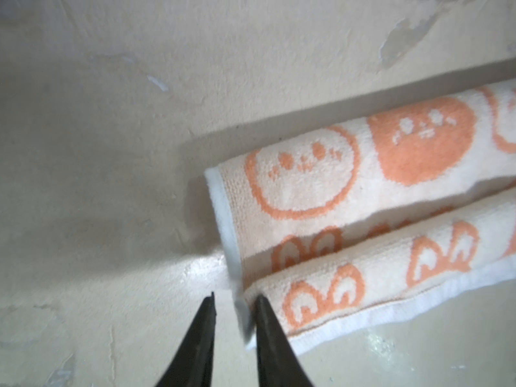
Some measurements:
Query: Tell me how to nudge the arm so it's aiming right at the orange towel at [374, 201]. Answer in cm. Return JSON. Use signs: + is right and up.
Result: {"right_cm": 6.6, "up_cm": 3.7}
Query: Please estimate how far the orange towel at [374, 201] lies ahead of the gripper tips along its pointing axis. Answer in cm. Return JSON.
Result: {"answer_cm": 2.5}
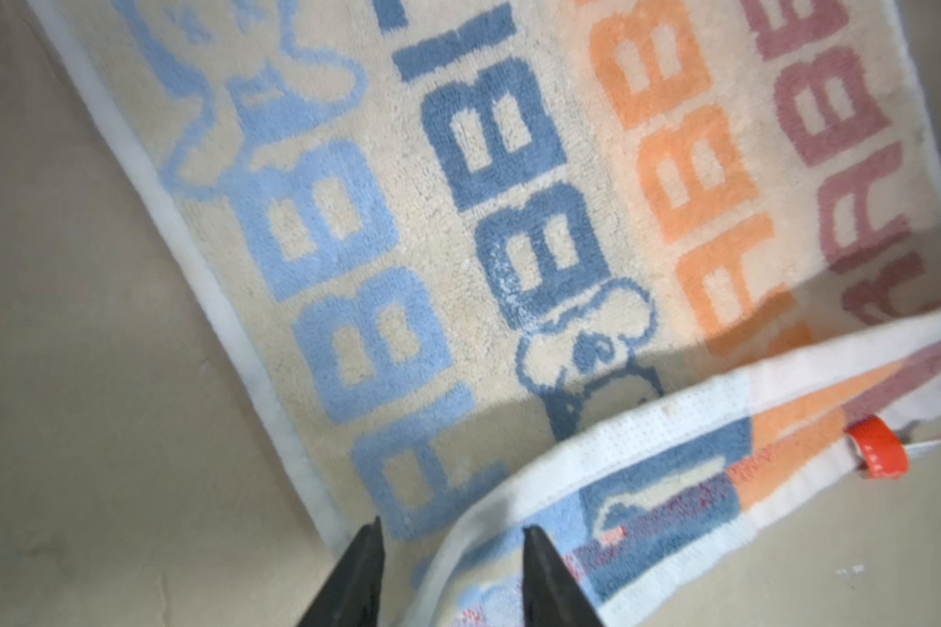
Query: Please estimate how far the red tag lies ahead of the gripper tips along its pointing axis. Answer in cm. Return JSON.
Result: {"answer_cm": 4.8}
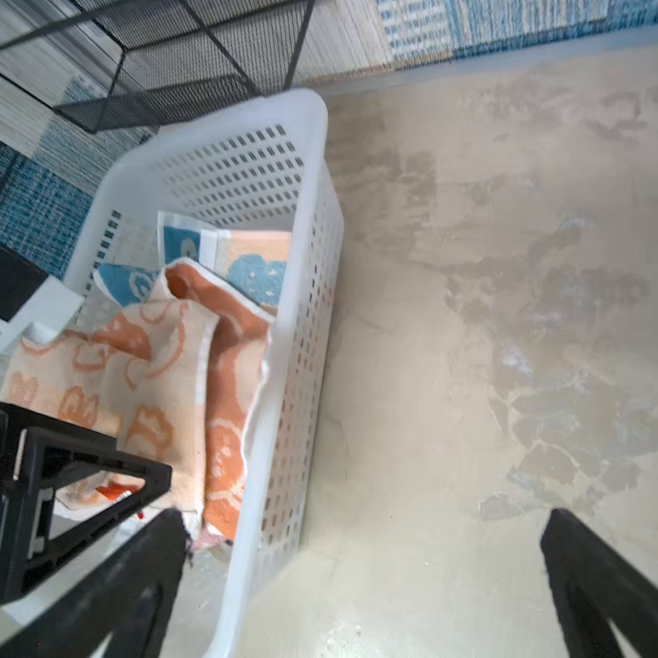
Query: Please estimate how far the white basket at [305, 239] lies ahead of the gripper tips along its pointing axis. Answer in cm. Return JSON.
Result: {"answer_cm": 16.8}
